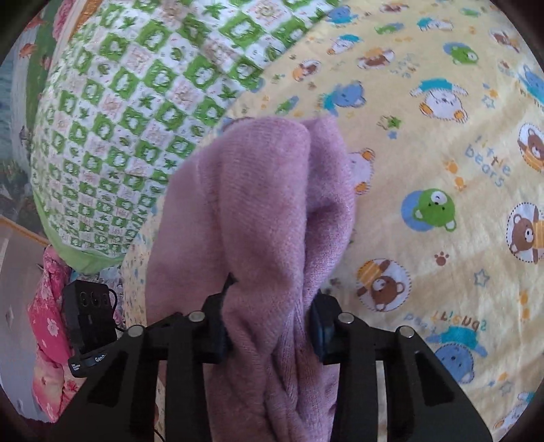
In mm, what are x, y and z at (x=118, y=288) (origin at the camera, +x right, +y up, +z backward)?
(-535, -221, -572)

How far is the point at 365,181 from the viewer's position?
0.106 metres

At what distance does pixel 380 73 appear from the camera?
0.100m

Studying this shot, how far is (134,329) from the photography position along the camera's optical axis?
0.066m

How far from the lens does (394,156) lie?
9.4cm

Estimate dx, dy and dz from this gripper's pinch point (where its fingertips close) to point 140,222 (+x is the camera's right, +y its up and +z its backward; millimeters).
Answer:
(-304, 44, -294)

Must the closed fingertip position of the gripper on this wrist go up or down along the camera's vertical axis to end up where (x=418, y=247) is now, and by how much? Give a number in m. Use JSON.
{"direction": "up", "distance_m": 0.026}

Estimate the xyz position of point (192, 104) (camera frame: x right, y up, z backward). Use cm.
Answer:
(-10.5, 16.2, -23.3)

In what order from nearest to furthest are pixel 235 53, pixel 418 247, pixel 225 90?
pixel 418 247 < pixel 235 53 < pixel 225 90

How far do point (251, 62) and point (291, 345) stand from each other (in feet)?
0.885

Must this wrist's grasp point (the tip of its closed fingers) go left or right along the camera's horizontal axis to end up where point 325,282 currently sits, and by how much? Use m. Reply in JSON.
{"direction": "right", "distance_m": 0.031}

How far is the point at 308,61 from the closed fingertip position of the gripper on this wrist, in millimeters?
200

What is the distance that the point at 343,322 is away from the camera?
74mm

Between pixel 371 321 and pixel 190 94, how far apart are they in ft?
0.982

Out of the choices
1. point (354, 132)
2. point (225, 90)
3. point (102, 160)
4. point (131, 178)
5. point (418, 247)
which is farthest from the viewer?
point (131, 178)

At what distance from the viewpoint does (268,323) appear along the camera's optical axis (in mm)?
78

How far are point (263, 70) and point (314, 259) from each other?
226 mm

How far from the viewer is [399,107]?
9.0cm

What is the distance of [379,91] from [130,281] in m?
0.624

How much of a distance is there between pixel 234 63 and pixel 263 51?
3.8 cm

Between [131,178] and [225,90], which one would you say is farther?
[131,178]

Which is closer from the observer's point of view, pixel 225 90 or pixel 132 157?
pixel 225 90

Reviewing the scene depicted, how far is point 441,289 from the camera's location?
0.070 meters

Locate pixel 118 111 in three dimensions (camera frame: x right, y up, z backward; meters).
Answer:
(-0.218, 0.164, -0.207)

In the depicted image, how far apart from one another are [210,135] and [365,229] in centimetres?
24.1

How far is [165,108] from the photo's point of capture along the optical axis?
0.228m

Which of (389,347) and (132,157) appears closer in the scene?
(389,347)
